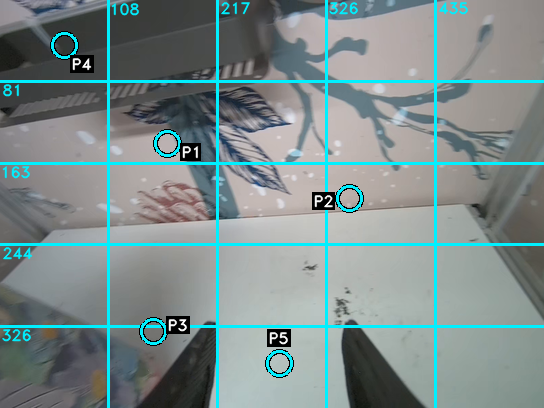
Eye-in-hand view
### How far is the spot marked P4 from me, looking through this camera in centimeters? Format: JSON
{"answer_cm": 35.0}

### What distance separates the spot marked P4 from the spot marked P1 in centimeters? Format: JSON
{"answer_cm": 20.3}

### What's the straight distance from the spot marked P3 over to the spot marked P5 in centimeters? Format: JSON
{"answer_cm": 24.1}

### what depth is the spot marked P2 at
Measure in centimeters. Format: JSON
{"answer_cm": 53.5}

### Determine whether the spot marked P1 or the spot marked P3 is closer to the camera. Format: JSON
{"answer": "spot marked P3"}

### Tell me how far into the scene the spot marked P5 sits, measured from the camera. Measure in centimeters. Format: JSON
{"answer_cm": 34.9}

